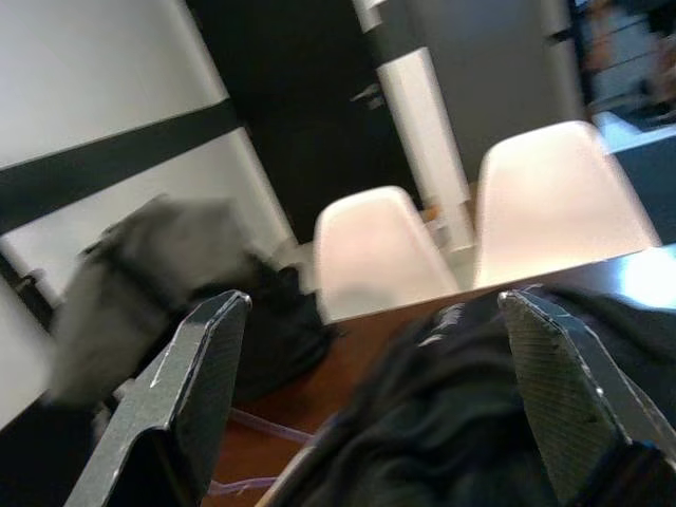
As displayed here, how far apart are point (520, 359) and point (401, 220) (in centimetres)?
93.7

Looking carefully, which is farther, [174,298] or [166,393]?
[174,298]

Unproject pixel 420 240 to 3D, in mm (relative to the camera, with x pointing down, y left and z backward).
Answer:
(-32, -186, -1003)

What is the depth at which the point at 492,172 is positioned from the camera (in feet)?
3.745

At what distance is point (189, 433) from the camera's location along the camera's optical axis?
2.84 inches

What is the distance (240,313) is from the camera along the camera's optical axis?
10.5cm

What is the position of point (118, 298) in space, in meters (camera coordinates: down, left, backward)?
(0.053, 0.268, -0.519)

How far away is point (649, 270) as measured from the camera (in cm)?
58.9

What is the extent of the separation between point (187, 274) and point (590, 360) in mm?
489

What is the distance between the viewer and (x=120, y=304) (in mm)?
518

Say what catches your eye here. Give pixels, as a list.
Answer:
- black garment (464,421)

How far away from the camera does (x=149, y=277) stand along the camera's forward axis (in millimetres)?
520

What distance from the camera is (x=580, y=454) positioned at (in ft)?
0.250

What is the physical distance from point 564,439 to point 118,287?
53.9 centimetres

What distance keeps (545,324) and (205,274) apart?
0.465 metres

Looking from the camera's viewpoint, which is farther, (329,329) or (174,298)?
(329,329)

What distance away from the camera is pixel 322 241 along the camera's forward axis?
1.154 metres

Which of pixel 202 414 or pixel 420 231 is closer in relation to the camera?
pixel 202 414
